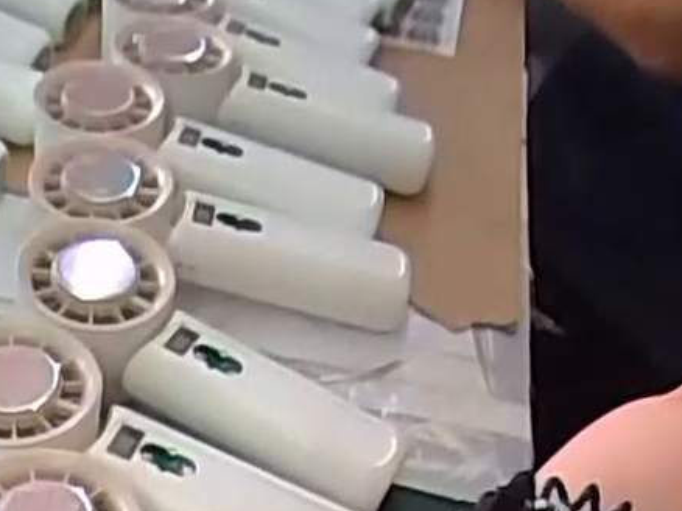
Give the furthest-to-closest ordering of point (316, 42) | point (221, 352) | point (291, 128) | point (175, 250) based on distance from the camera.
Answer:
1. point (316, 42)
2. point (291, 128)
3. point (175, 250)
4. point (221, 352)

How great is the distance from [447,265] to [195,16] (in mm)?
181

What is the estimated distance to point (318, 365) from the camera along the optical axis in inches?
18.82

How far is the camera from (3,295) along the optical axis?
48.4cm

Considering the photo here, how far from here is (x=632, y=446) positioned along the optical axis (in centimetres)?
37.2

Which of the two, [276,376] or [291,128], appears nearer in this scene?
[276,376]

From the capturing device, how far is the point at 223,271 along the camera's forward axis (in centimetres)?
47.9

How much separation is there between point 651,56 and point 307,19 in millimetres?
203

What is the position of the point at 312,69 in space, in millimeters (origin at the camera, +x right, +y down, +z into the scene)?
(-15, -93, 593)

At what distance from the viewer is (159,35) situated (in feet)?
1.844

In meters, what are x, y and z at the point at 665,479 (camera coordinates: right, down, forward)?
(0.098, 0.068, 0.361)

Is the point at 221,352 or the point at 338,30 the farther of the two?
the point at 338,30

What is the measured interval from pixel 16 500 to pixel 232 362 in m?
0.108

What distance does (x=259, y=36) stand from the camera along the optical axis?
23.78 inches

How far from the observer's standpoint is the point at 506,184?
593mm

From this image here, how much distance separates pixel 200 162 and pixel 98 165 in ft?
0.165

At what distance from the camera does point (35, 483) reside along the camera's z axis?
34.7 centimetres

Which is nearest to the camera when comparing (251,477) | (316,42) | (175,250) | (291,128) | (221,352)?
(251,477)

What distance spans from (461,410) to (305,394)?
81mm

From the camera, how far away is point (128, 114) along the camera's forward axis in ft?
1.663

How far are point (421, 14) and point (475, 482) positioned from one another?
369 mm

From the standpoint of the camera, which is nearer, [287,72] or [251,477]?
[251,477]

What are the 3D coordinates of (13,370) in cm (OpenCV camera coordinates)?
(-10.9, 3.8, 38.1)
